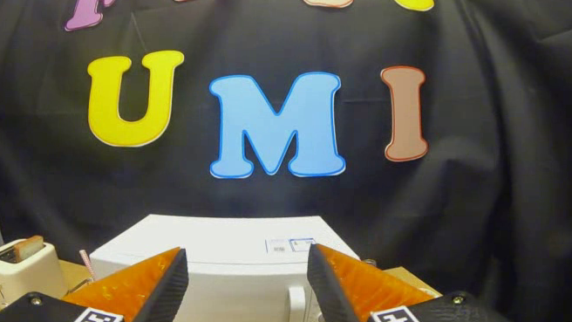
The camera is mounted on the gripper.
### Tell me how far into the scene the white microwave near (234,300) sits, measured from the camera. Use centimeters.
Close to 34.8 cm.

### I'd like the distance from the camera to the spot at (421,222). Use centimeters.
Approximately 74.6 cm.

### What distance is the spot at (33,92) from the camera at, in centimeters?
The camera is 62.3 cm from the spot at (33,92).

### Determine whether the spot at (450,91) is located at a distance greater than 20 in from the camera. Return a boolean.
True

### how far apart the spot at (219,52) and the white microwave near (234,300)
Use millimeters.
About 674 mm apart.

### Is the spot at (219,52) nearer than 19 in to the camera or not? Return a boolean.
False

